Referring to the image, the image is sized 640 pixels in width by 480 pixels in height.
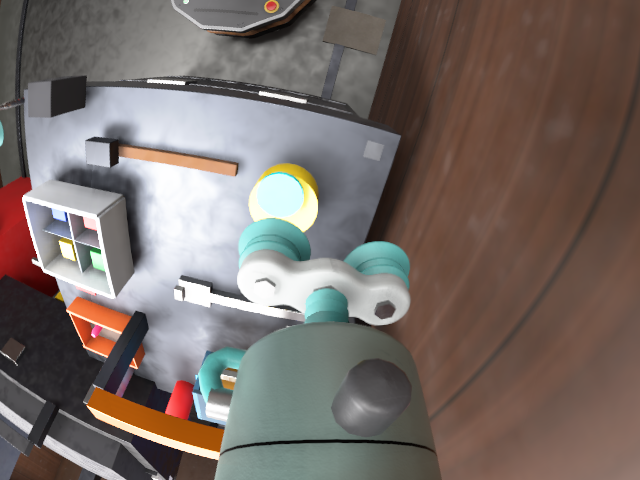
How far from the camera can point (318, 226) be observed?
48.9cm

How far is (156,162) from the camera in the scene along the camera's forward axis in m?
0.417

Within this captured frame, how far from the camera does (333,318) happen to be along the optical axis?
0.310ft

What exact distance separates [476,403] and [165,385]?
937 millimetres

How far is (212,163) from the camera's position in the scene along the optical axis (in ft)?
1.377

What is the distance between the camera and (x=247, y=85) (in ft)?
3.032

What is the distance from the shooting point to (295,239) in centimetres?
12.4

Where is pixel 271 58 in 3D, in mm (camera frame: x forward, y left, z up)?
(1024, 196, 733)

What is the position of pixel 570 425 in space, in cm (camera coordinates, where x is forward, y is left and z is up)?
(11.1, -15.8, -11.7)

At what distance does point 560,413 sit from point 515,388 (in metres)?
0.051

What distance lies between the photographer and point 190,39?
0.962 metres

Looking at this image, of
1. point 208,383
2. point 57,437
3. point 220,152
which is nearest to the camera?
point 208,383

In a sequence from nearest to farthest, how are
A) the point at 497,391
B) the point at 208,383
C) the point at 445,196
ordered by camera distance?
the point at 208,383 → the point at 497,391 → the point at 445,196

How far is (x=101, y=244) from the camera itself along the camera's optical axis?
1.343ft

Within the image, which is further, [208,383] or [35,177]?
[35,177]

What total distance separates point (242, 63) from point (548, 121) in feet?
3.837

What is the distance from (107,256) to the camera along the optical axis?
0.428 meters

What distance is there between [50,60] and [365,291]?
195.9 cm

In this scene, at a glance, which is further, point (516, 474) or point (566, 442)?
point (516, 474)

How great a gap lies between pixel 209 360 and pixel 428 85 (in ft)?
1.878

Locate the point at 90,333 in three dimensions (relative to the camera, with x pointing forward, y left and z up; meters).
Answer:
(0.661, 0.684, -0.279)

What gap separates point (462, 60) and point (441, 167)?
0.176m

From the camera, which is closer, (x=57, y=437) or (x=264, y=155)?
(x=264, y=155)
